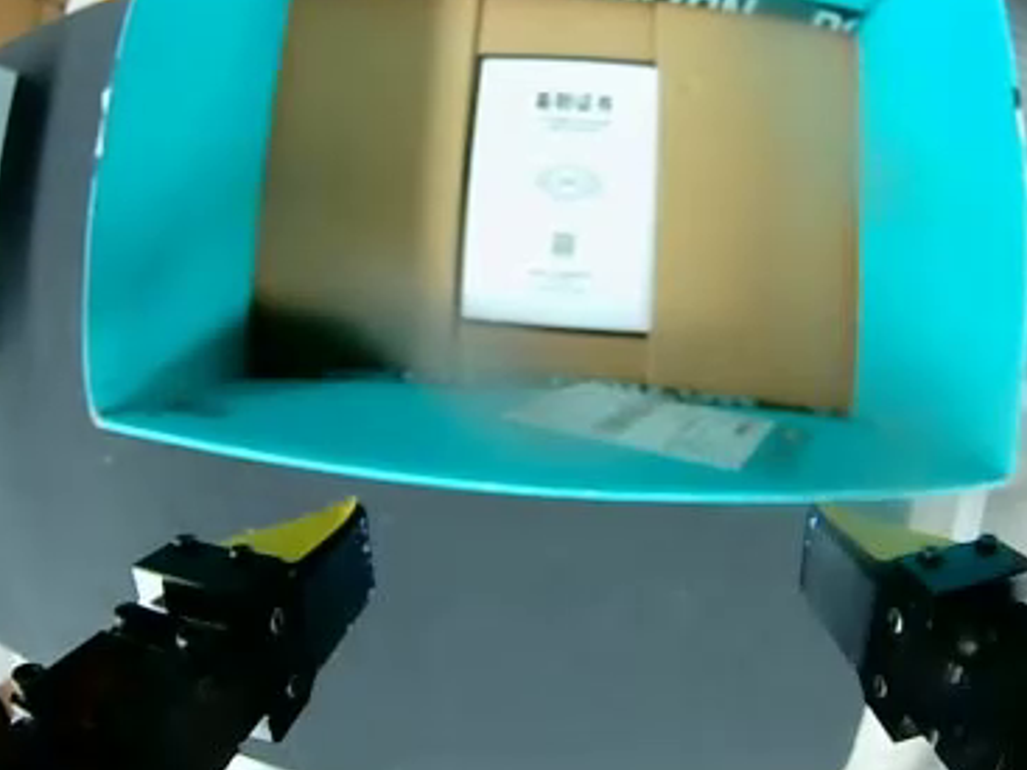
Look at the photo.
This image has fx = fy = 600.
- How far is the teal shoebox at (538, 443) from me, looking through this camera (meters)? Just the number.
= 0.235
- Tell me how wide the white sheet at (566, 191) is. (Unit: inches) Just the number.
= 4.4
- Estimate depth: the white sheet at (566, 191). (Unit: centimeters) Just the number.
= 34.5
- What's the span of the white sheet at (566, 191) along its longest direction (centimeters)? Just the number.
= 16.6
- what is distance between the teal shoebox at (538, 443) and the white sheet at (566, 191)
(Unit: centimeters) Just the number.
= 16.5
